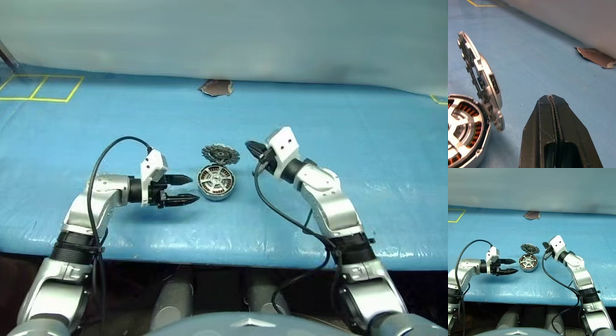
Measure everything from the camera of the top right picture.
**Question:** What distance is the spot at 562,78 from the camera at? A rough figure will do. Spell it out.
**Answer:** three hundred fifty-three millimetres

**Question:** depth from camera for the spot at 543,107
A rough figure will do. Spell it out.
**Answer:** seventy-eight millimetres

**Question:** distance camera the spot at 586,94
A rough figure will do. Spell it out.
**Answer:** three hundred twenty-one millimetres

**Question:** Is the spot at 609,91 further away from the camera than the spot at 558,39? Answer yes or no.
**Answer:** no

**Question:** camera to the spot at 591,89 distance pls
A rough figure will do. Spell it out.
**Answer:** three hundred forty-one millimetres

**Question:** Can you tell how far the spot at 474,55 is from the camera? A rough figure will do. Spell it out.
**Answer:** one hundred eighteen millimetres

